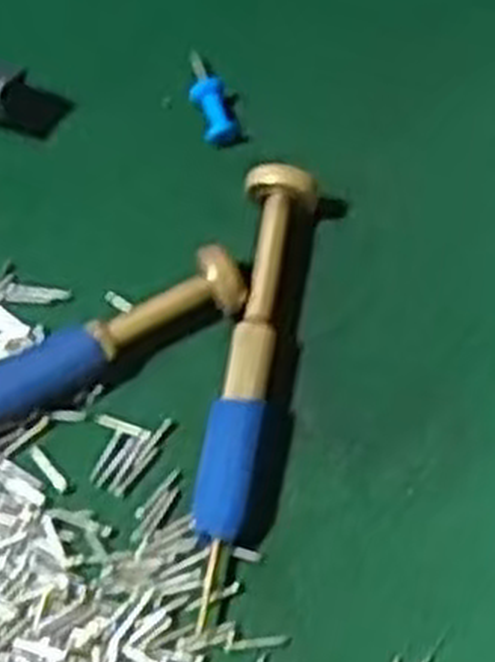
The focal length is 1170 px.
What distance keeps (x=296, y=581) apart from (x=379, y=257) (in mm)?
74

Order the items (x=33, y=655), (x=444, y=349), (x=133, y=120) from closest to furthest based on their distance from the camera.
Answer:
1. (x=33, y=655)
2. (x=444, y=349)
3. (x=133, y=120)

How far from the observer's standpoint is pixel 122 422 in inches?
9.66

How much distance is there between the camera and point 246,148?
0.267 metres

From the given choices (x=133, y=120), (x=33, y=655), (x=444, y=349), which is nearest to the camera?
(x=33, y=655)

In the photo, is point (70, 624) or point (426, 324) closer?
point (70, 624)

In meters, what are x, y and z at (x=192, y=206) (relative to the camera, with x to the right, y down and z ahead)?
(-0.012, -0.027, 0.263)

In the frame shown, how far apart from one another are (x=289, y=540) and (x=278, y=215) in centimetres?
6.9

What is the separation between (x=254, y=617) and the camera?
0.755ft

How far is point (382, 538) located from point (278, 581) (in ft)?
0.075

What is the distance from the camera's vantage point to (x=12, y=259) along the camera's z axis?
26.1 cm

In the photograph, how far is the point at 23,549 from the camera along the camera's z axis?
0.773 ft

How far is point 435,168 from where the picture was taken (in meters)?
0.267

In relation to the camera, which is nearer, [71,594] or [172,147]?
[71,594]

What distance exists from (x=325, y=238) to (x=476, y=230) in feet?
0.110

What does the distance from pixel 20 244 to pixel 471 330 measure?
0.100 metres

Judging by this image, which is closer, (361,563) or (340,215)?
(361,563)

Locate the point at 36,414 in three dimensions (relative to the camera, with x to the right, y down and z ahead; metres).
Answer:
(-0.044, 0.018, 0.246)

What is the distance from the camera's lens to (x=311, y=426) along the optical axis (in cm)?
24.5

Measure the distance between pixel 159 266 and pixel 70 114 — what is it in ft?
0.146

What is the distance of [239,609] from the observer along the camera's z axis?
0.231 meters

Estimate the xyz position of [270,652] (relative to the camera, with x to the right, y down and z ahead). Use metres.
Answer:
(0.004, 0.064, 0.228)

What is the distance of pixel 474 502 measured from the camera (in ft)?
0.771
